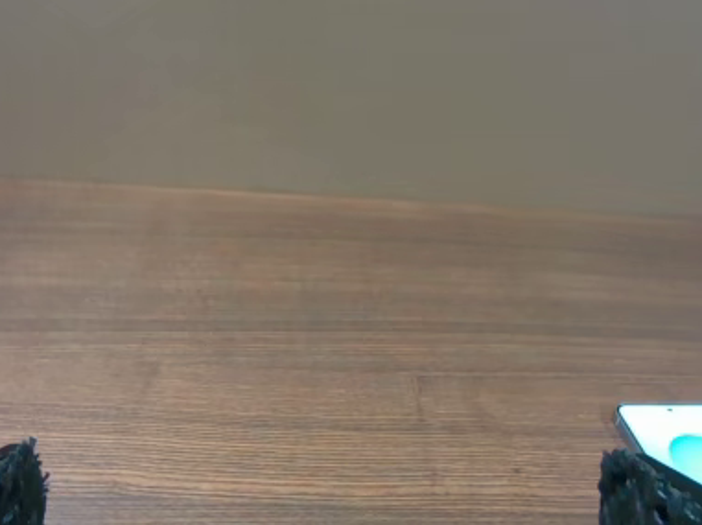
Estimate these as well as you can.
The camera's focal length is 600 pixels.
Q1. Looking at the gripper, is the phone at 688,435 off to its left or its right?
A) right
B) left
A1. A

Q2. Given the gripper's current pointing direction, how far ahead of the fingertips is the phone at 688,435?
A) 7.8 in
B) 4.2 in
A2. A

